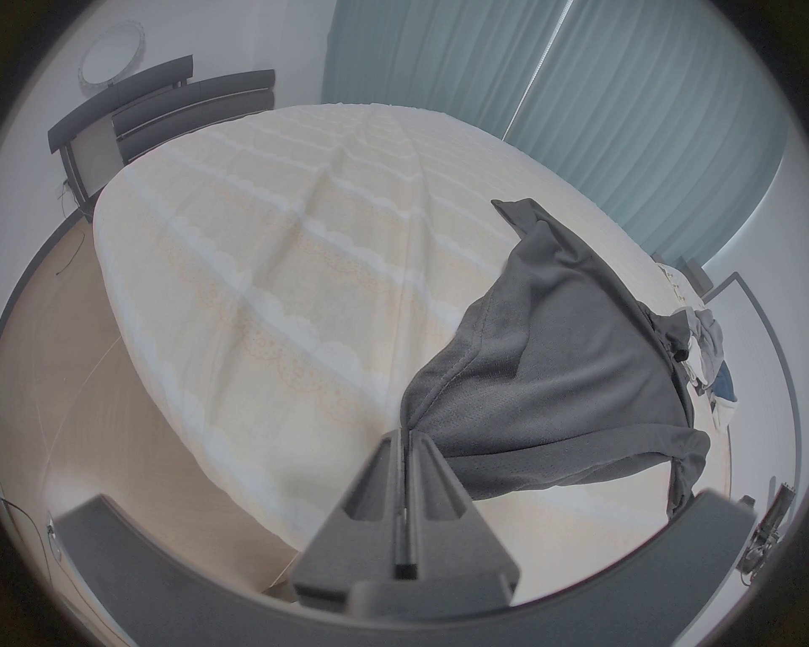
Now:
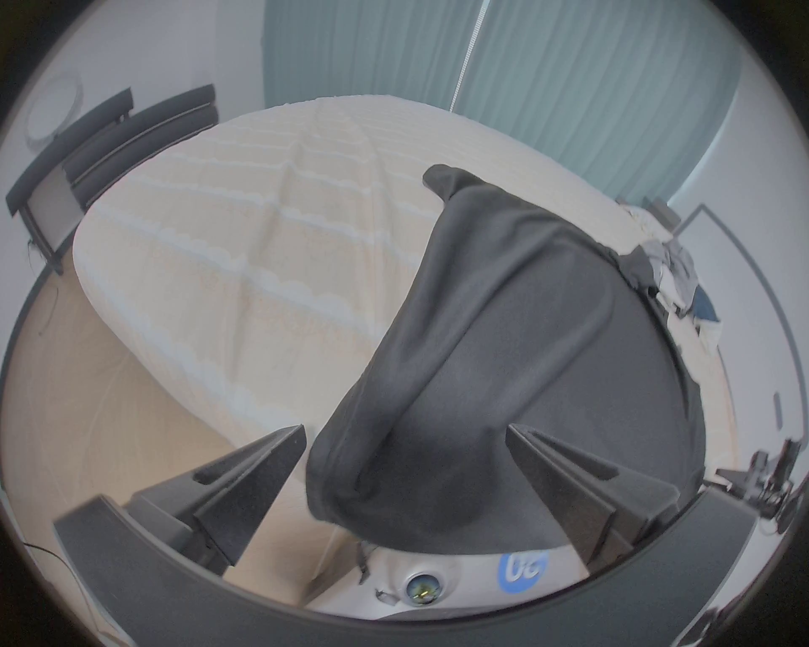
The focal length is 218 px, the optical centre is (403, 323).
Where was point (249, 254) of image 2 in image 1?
[257, 271]
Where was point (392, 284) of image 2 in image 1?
[414, 343]
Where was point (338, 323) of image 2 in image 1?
[342, 383]
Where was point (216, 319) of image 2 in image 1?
[205, 345]
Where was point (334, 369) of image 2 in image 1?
[327, 440]
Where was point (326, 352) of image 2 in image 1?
[321, 418]
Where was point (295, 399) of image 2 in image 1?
[277, 465]
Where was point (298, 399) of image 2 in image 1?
[280, 466]
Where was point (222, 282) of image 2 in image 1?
[221, 299]
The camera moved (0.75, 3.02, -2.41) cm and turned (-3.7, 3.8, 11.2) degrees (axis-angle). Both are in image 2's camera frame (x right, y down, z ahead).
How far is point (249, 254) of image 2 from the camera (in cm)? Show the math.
Match in image 1: (257, 271)
Lens distortion: too large to triangulate
Depth: about 14.0 cm
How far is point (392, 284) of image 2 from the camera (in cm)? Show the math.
Match in image 1: (414, 343)
Lens distortion: small
Without the rotation = (414, 343) rotated by (3.7, -3.8, -11.2) degrees = (402, 328)
Parallax in y = 328 - 284 = 44 px
Pixels from centre = 328 - 323 = 5 px
Depth = (focal length * move down - pixels from centre * move ahead) / parallax = (218 * 3.02 - 5 * (-2.41)) / 44 = (658.36 - (-12.05)) / 44 = 670.41 / 44 = 15.2 cm
